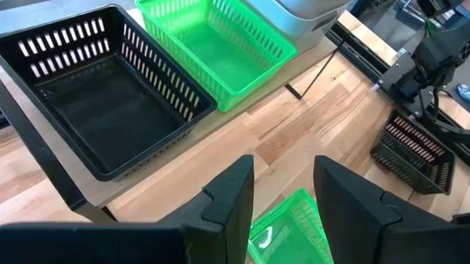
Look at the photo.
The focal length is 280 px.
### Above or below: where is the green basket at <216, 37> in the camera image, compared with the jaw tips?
Above.

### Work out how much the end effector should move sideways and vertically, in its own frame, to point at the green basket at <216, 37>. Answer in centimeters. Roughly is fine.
8 centimeters left, 3 centimeters up.

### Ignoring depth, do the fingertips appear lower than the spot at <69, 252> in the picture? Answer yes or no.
No.

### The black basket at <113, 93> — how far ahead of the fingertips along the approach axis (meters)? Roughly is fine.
Approx. 0.18 meters.

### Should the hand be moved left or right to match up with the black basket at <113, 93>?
Left.

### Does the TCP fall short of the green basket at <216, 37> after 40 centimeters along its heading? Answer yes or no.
No.

